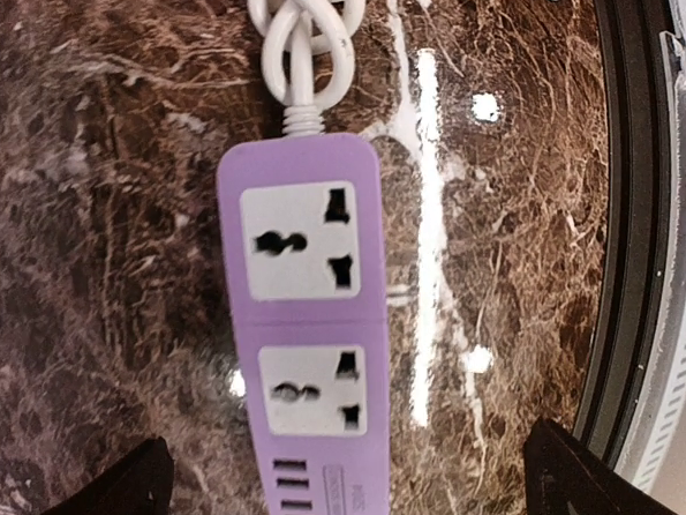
Q1. What's the camera depth reading for the spot at pixel <453, 505>?
A1. 187 millimeters

Q2. what is distance of the spot at pixel <273, 390> to the camera
A2. 124 millimeters

Q3. Please tell me the depth of the spot at pixel <171, 428> as seen from the camera.
A3. 155 millimeters

Q4. quick q: the spot at pixel <505, 493> farther from cam than the spot at pixel <333, 29>?
A4. yes

